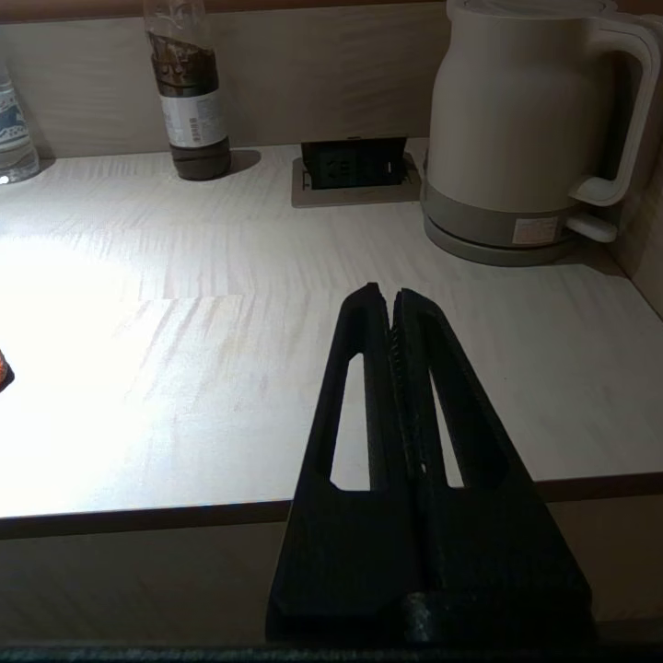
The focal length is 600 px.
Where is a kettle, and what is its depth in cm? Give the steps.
Location: (523, 93)
Edges: (431, 114), (647, 148)
Size in the image = sqrt((647 - 431)**2 + (148 - 114)**2) = 219 px
Physical size ~ 16.7 cm
Depth = focal length * physical size / size in the image = 600 * 16.7 / 219 = 45.8 cm
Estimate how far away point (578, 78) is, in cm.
41.2
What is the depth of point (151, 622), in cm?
38.0
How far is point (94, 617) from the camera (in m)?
0.37
